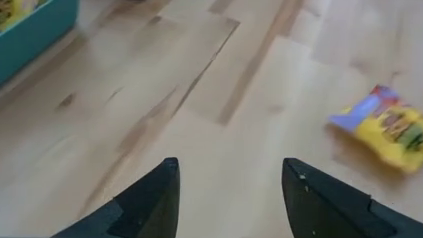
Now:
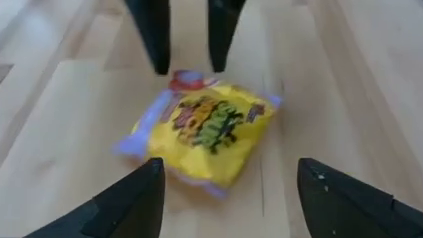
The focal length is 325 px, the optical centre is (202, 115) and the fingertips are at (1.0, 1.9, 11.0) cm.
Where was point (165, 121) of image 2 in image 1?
[376, 117]
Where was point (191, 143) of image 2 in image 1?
[394, 139]
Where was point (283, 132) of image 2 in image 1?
out of view
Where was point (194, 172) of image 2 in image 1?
[393, 158]
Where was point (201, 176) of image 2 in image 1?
[396, 162]
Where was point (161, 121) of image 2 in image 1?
[372, 115]
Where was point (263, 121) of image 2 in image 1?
out of view
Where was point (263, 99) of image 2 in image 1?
out of view
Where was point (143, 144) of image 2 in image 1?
[355, 125]
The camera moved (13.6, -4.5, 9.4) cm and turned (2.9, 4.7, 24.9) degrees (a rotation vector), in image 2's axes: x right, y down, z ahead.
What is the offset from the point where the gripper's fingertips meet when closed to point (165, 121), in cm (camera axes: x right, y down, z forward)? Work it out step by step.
In image 1: (376, 117)
Lens distortion: small
With the camera's turn undone = (376, 117) rotated by (-2.9, -4.7, -24.9) degrees = (332, 68)
Disparity in x = 332 - 165 = 167 px
Pixels from centre = 332 - 202 = 130 px
Depth = (focal length * move right - pixels from centre * move ahead) / disparity = (325 * 13.6 - 130 * 9.4) / 167 = (4420 - 1222) / 167 = 3198 / 167 = 19.1 cm
Right of the camera = (x - centre x) * depth / focal length = (165 - 202) * 19.1 / 325 = -2.2 cm
Down from the camera = (y - centre y) * depth / focal length = (121 - 115) * 19.1 / 325 = 0.4 cm
Offset = (right, down, depth) - fingertips = (-2.2, 0.4, 19.1) - (1.0, 1.9, 11.0) = (-3.2, -1.5, 8.1) cm
If I closed now, would that point be between the fingertips? no
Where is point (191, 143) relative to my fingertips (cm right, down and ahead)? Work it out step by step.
In image 1: (394, 139)
Lens distortion: small
With the camera's turn undone = (394, 139) rotated by (-2.9, -4.7, -24.9) degrees = (356, 80)
Disparity in x = 356 - 191 = 165 px
Pixels from centre = 356 - 202 = 154 px
Depth = (focal length * move right - pixels from centre * move ahead) / disparity = (325 * 13.6 - 154 * 9.4) / 165 = (4420 - 1447.6) / 165 = 2972.4 / 165 = 18.0 cm
Right of the camera = (x - centre x) * depth / focal length = (191 - 202) * 18.0 / 325 = -0.6 cm
Down from the camera = (y - centre y) * depth / focal length = (143 - 115) * 18.0 / 325 = 1.6 cm
Offset = (right, down, depth) - fingertips = (-0.6, 1.6, 18.0) - (1.0, 1.9, 11.0) = (-1.6, -0.3, 7.0) cm
If I closed now, would that point be between the fingertips? no
